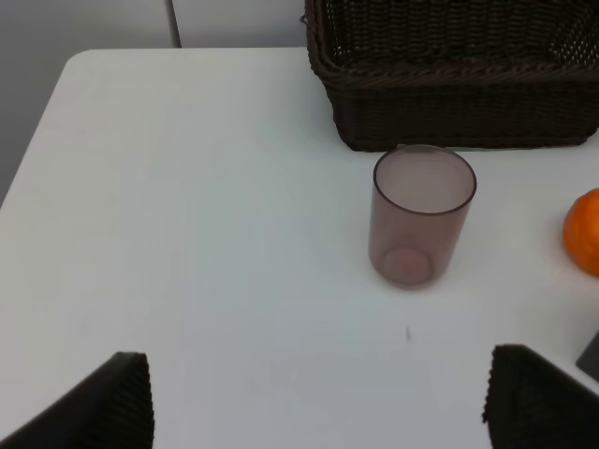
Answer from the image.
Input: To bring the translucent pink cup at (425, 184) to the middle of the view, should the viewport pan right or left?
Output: Right
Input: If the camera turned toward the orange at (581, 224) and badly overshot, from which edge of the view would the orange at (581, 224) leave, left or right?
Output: Left
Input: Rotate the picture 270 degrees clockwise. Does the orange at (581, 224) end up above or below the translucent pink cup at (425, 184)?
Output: Above
